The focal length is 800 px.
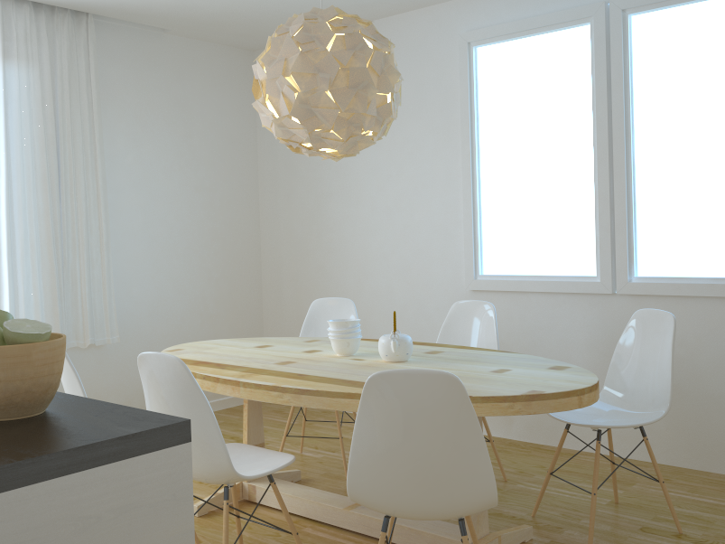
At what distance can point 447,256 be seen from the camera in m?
5.10

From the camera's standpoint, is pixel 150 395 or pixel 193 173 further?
pixel 193 173

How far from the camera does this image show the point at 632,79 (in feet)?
14.1

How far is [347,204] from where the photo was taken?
5608 millimetres

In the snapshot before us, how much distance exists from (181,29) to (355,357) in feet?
9.89

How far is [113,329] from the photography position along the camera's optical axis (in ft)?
16.7

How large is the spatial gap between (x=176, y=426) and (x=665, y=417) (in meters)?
3.51

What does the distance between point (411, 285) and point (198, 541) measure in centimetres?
245

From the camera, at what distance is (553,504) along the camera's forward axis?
3729 millimetres

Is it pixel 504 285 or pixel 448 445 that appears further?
pixel 504 285

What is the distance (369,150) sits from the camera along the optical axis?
5.45 m

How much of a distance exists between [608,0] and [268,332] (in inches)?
133

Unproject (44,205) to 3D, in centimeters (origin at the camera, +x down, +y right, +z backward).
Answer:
(-40, -190, -471)

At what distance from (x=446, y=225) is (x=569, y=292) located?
930 mm

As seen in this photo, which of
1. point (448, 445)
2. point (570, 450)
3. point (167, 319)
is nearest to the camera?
point (448, 445)

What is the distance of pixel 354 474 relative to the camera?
231 centimetres

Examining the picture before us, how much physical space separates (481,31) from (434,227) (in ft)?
4.06

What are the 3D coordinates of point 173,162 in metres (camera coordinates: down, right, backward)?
(-0.77, -1.32, -5.55)

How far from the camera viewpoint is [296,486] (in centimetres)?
376

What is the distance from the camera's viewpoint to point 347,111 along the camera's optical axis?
313 cm

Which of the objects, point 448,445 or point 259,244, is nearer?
point 448,445

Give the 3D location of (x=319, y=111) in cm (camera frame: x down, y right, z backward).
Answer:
(-63, -17, -312)

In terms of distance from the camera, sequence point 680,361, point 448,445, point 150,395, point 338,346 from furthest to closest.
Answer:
1. point 680,361
2. point 338,346
3. point 150,395
4. point 448,445
